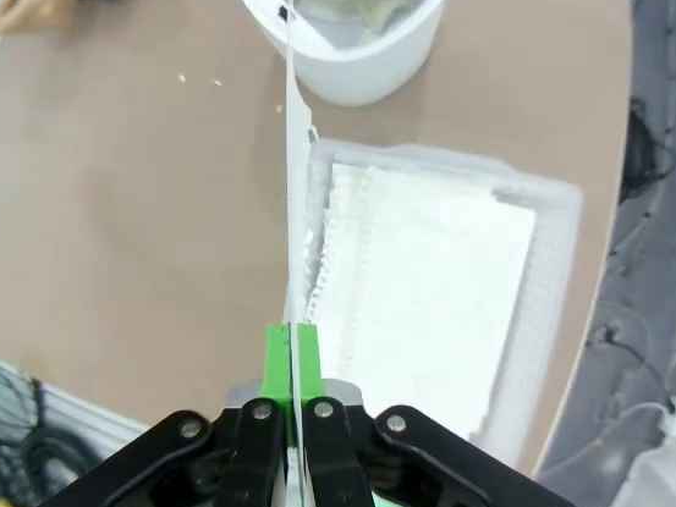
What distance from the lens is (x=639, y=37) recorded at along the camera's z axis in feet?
3.69

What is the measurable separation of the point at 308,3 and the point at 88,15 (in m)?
0.27

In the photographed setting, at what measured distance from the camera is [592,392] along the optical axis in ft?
4.14

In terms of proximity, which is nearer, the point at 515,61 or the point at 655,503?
the point at 515,61

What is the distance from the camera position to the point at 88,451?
2.016 feet

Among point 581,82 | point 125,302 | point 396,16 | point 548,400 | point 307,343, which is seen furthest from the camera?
point 125,302

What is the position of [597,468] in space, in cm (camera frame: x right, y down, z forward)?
(93.5, 77.4, 128.3)

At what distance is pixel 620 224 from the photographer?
120.2 cm

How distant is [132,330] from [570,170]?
18.34 inches

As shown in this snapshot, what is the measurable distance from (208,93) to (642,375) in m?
1.54

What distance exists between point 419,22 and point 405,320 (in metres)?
0.25

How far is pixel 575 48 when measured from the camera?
0.36m

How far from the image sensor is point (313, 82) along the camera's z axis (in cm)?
34.0

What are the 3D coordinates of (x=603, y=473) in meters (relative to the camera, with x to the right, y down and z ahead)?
(0.967, 0.800, 1.280)

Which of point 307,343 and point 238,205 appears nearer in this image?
point 307,343

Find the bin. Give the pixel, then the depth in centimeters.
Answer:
[351, 22], 34.7 centimeters

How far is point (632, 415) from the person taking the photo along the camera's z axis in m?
1.25

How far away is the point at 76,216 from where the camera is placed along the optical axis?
1.399 ft
